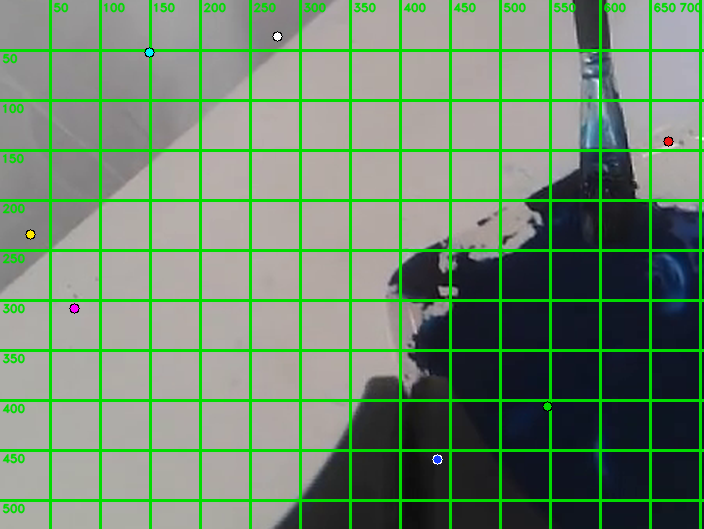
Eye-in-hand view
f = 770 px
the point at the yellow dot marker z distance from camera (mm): 771
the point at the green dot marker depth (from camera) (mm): 385
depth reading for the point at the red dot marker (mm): 431
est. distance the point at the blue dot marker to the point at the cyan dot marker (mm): 723
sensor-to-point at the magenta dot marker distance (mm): 625
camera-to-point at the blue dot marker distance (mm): 90
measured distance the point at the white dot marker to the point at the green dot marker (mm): 557
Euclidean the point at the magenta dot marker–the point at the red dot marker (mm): 457
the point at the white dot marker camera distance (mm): 811
